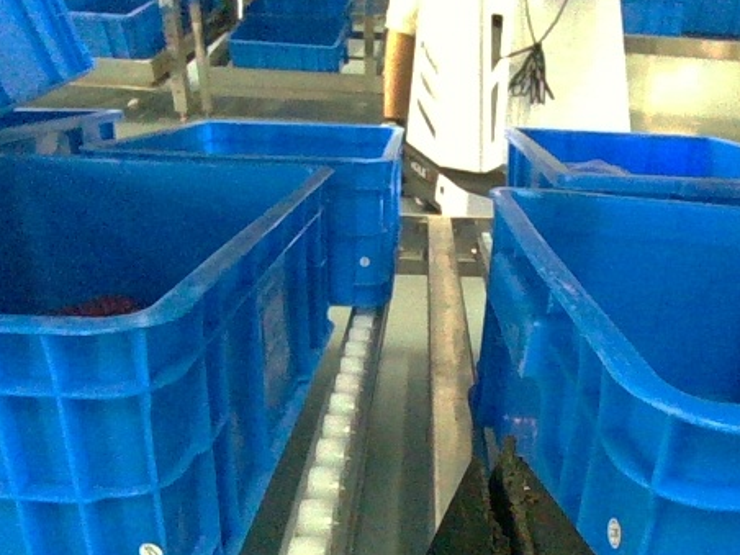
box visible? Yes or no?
Yes
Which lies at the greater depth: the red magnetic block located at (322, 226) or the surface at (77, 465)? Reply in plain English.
I can't tell, because I don't see any red magnetic block.
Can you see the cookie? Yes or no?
No
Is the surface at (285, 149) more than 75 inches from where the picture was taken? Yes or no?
No
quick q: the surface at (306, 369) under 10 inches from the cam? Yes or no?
No
